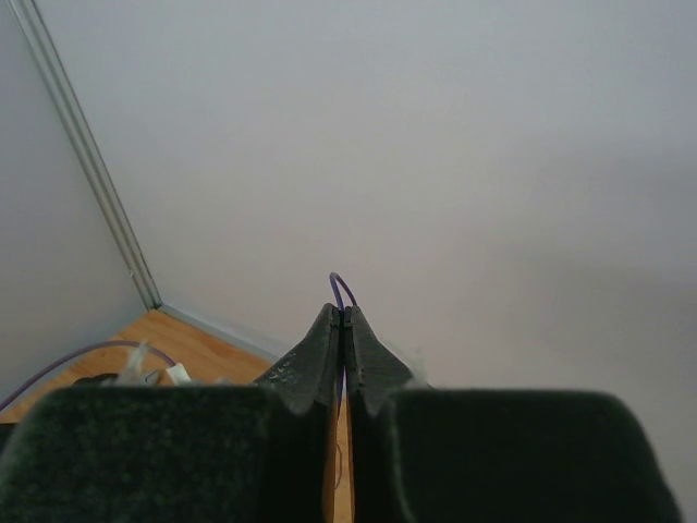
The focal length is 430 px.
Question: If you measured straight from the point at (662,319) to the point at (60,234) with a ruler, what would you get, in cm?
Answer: Looks like 99.0 centimeters.

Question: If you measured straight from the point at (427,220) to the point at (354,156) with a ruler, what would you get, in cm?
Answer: Looks like 11.5 centimeters.

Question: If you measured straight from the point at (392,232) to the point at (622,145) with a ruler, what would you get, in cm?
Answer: Looks like 25.6 centimeters.

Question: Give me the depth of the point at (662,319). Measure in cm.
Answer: Maybe 40.0 centimeters.

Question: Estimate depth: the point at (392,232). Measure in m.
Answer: 0.528 meters from the camera.

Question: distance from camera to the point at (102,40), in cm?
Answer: It's 65.7 centimeters away.

